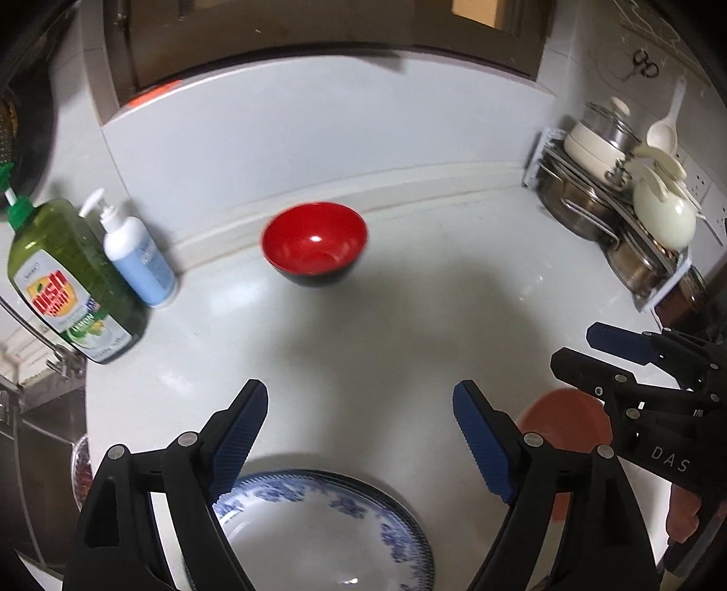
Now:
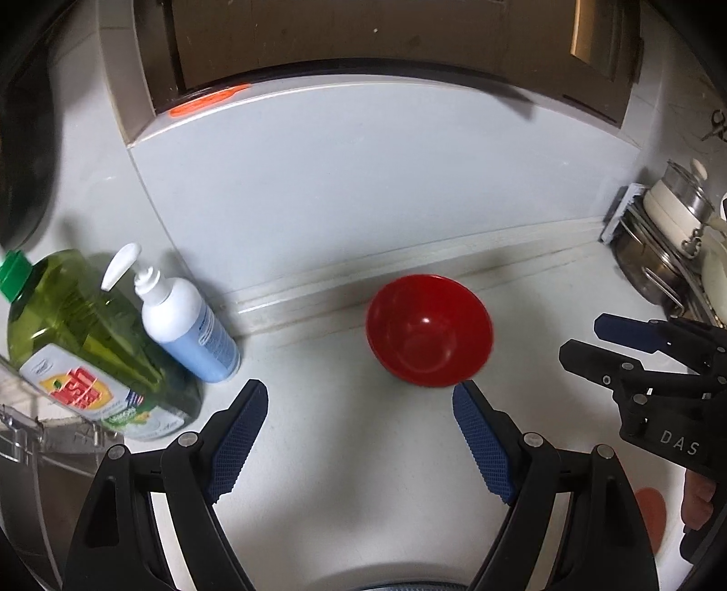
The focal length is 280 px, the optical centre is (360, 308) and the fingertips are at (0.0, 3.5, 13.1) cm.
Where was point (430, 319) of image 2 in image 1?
[320, 236]
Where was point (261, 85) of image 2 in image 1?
[190, 79]
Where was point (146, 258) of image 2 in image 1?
[110, 200]
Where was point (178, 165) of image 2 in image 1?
[133, 138]
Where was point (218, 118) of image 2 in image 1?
[162, 104]
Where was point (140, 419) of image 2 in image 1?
[96, 328]
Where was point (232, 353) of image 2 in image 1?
[169, 277]
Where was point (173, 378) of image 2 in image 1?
[123, 296]
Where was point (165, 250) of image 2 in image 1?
[124, 201]
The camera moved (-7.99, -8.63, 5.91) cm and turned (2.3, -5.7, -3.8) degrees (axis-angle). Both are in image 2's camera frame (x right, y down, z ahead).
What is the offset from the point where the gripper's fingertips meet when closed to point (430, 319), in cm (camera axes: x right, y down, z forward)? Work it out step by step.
In image 1: (320, 236)
Lens distortion: small
Without the rotation = (320, 236) rotated by (-2.3, 5.7, 3.8) degrees = (353, 247)
Shift in x = 353 − 430 = -77 px
Pixels from centre = 353 − 360 = -7 px
Depth = (focal length × move right − pixels from centre × move ahead) ÷ shift = (280 × (-7.99) − (-7) × 5.91) ÷ (-77) = (-2237.2 − (-41.37)) ÷ (-77) = -2195.83 ÷ (-77) = 28.5 cm
Right of the camera ≈ 7.3 cm
Down from the camera ≈ 1.1 cm
Offset = (right, down, depth) − fingertips = (7.3, 1.1, 28.5) − (0.0, 3.5, 13.1) = (7.3, -2.4, 15.4) cm
Between the fingers? no
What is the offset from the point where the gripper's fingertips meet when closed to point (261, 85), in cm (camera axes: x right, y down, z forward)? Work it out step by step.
In image 1: (190, 79)
Lens distortion: too large to triangulate
Depth ≈ 14.6 cm
Right of the camera ≈ -7.2 cm
Down from the camera ≈ -16.3 cm
Offset = (right, down, depth) − fingertips = (-7.2, -16.3, 14.6) − (0.0, 3.5, 13.1) = (-7.2, -19.8, 1.5) cm
Between the fingers? no
